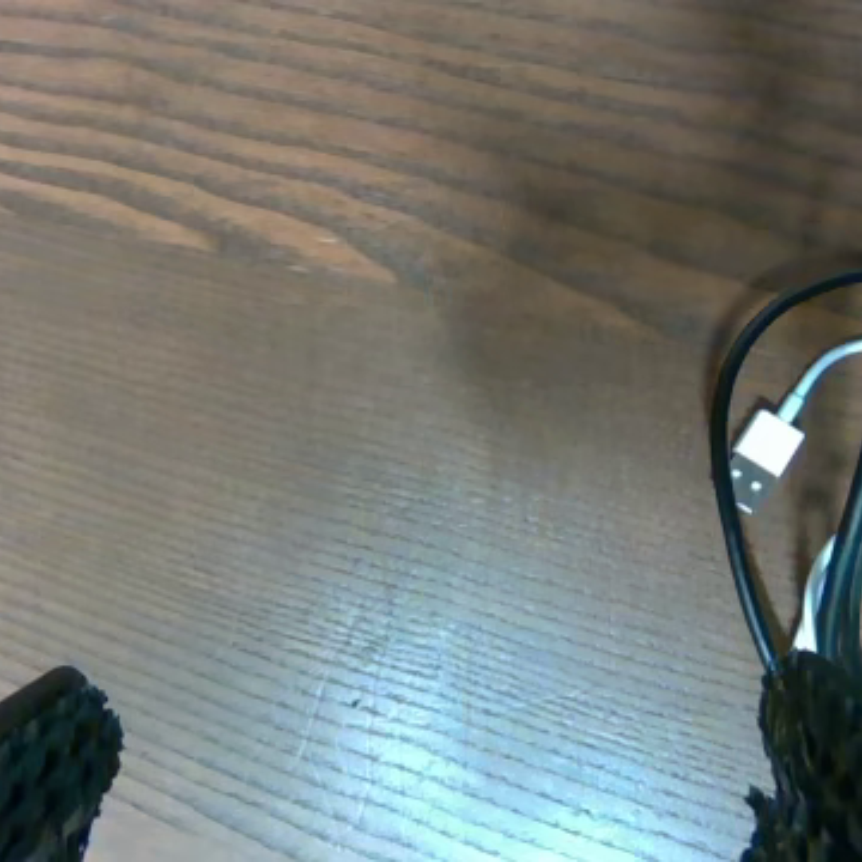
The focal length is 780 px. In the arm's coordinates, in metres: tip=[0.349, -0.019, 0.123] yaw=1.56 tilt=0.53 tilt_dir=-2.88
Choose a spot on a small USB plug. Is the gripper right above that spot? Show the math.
Small USB plug: at (767, 446)
Going straight down, the gripper lands at: (495, 571)
Error right in the image ≈ 0.075 m
Error up in the image ≈ 0.036 m
Image right, in the arm's axes = (cos(yaw), sin(yaw)) = (cos(1.56), sin(1.56)) = (0.011, 1.000)
Image up, in the arm's axes = (-sin(yaw), cos(yaw)) = (-1.000, 0.011)
Move = error right · image right + error up · image up = 0.075 · (0.011, 1.000) + 0.036 · (-1.000, 0.011) = (-0.035, 0.075) m
Goal = tip + move = (0.349, -0.019) + (-0.035, 0.075) = (0.314, 0.056) m
Distance to move = √((-0.035)² + 0.075²) = 0.083 m
Lined up (within 0.02 m)? 0.083 ≥ 0.02, so no
